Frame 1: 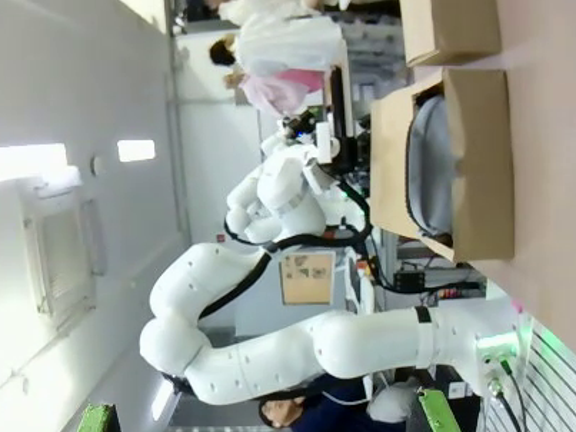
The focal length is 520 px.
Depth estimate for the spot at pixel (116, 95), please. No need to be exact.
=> 13 ft
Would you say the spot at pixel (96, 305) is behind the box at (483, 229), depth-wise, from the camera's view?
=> yes
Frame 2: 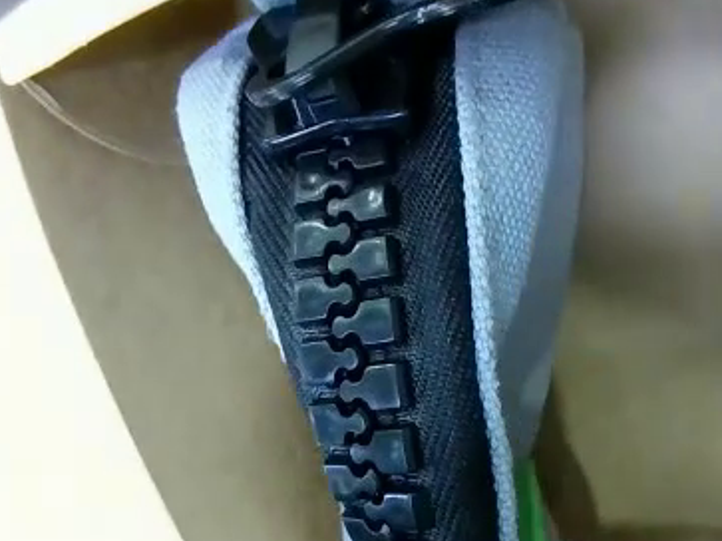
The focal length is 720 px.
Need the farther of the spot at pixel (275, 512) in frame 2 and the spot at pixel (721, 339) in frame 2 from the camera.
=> the spot at pixel (275, 512) in frame 2
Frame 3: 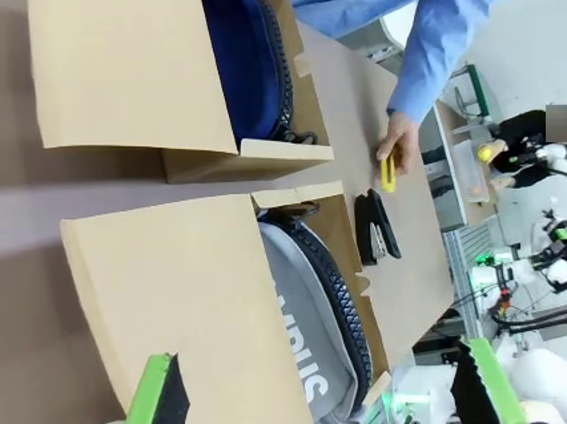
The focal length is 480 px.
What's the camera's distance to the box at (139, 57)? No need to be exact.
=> 1 ft
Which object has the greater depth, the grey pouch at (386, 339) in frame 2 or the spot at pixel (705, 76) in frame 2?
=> the spot at pixel (705, 76) in frame 2
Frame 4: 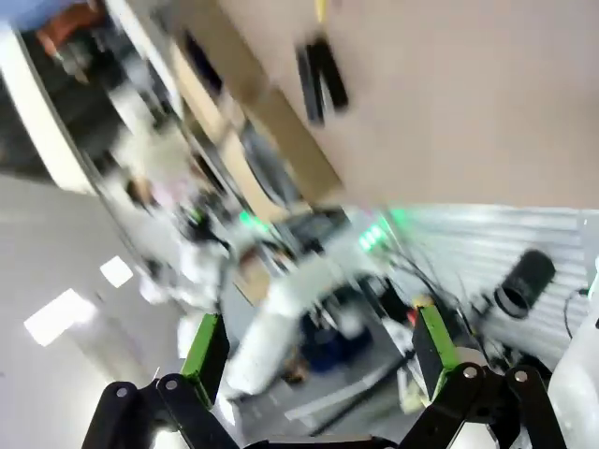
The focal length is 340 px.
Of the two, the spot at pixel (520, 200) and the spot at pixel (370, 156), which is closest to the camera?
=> the spot at pixel (520, 200)
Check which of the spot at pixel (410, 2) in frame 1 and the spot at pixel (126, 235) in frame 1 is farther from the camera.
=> the spot at pixel (126, 235) in frame 1
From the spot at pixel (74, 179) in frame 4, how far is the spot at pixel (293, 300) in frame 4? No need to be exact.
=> 17 ft
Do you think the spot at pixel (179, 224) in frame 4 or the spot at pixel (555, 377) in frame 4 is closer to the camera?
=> the spot at pixel (555, 377) in frame 4
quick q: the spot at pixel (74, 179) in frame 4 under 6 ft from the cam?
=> no
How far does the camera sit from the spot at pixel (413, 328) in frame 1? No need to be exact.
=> 3 ft
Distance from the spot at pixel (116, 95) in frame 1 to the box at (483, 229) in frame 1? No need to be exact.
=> 13 ft
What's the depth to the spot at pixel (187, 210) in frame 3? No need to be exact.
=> 1 ft
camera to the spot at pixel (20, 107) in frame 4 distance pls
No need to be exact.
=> 12 ft
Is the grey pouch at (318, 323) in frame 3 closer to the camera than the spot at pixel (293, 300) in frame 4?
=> yes
